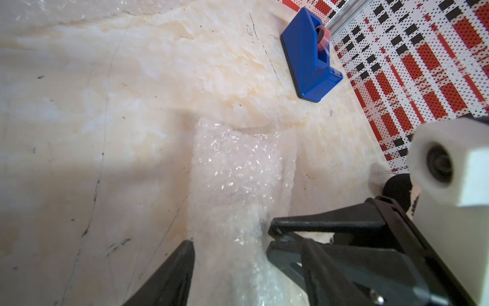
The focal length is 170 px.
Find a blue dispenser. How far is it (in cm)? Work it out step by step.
Location: (314, 78)
Edge pixels: (294, 18), (324, 95)
Size in the image = √((324 − 294)² + (95 − 18)²) = 83 px
Physical size ≈ 15.6 cm
Depth = focal length × physical size ÷ size in the image = 170 × 15.6 ÷ 83 = 32.0 cm
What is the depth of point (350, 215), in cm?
12.7
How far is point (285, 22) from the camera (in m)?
0.42
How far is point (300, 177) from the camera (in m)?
0.25
